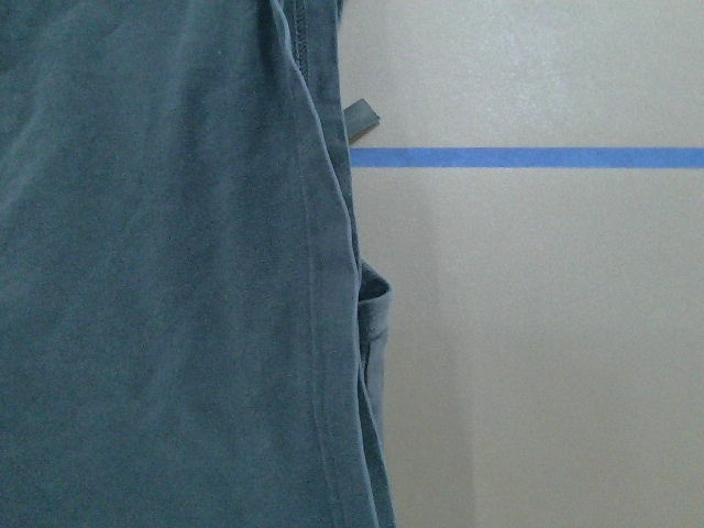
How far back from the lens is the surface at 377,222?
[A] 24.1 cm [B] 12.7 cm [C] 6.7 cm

A

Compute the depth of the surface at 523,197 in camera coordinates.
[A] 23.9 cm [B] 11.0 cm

A

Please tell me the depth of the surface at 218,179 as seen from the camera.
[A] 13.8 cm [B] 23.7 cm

B

